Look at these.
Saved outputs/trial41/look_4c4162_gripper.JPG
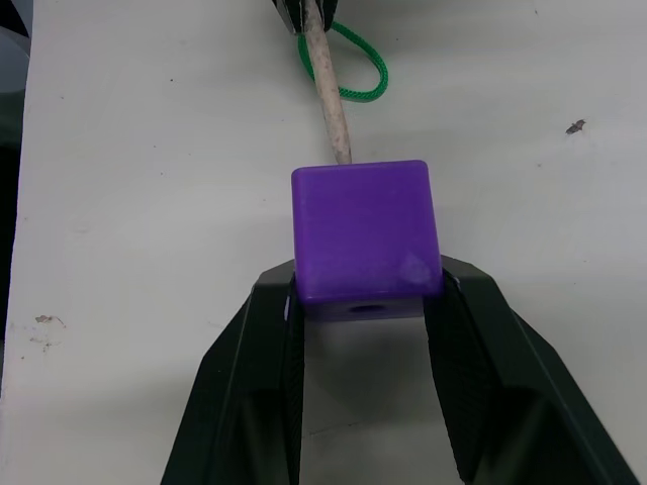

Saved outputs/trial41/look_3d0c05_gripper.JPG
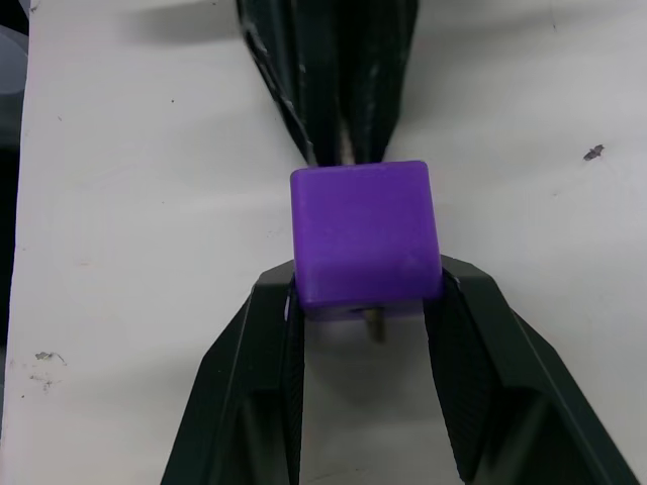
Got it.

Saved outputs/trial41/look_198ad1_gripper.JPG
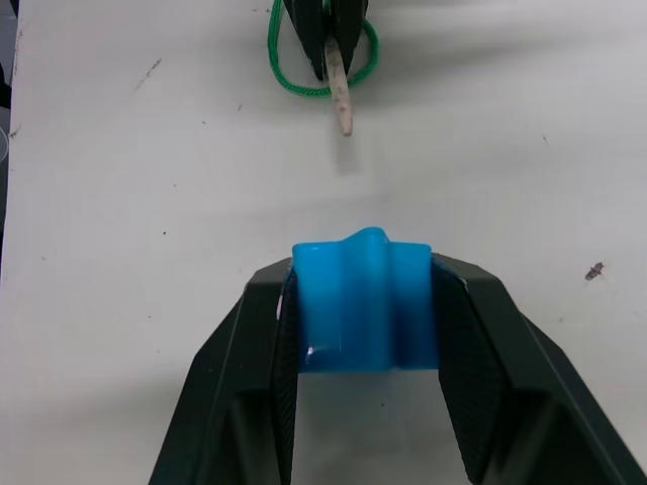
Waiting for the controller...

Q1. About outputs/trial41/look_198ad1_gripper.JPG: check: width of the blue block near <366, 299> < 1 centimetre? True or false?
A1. False.

